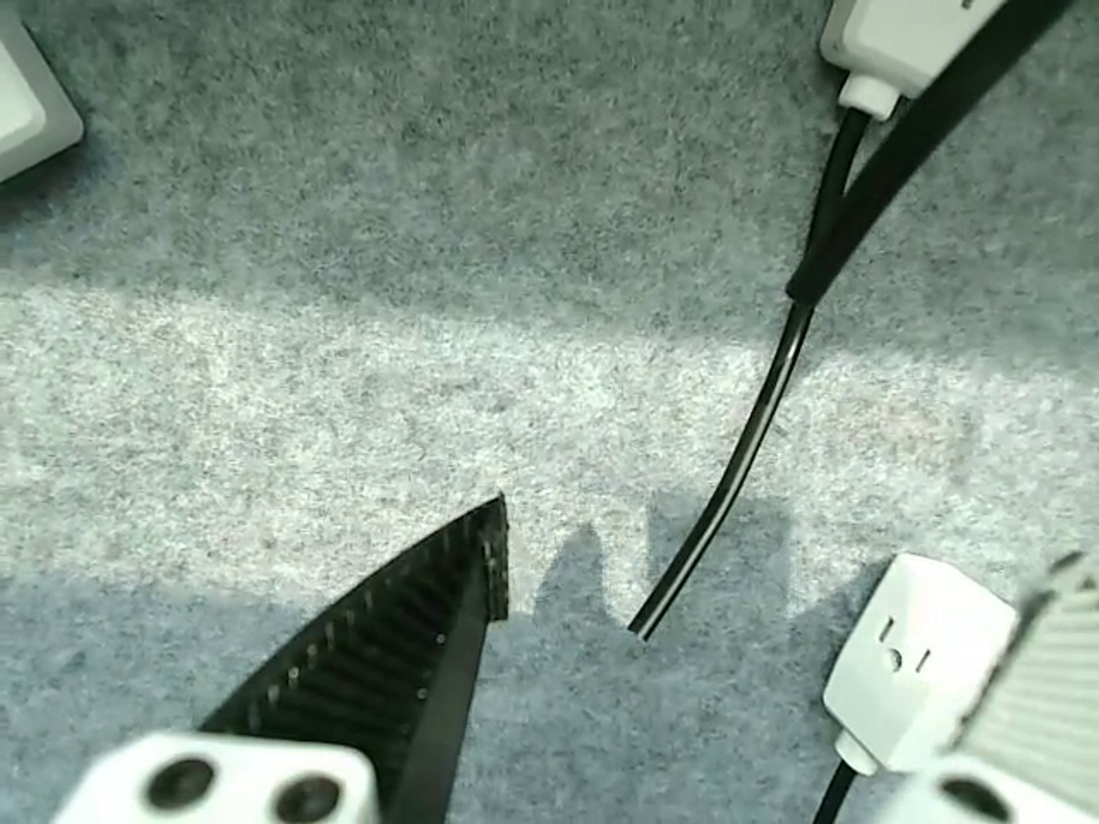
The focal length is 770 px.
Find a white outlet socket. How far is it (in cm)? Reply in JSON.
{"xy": [910, 661], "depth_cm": 19.1}
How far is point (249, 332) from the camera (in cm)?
18.5
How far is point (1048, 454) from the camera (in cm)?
19.8
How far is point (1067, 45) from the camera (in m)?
0.17
